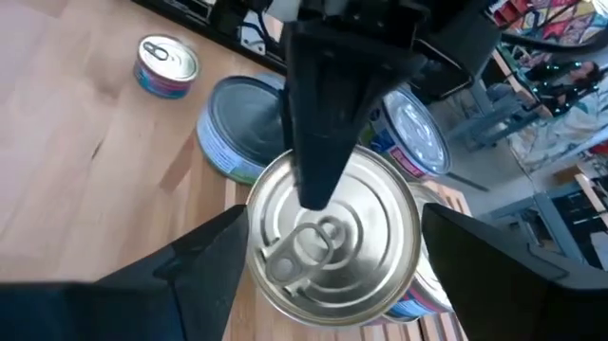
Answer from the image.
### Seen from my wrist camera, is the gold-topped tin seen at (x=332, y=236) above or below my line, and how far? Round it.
2cm down.

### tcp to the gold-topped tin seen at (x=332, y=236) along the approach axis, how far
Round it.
About 3cm.

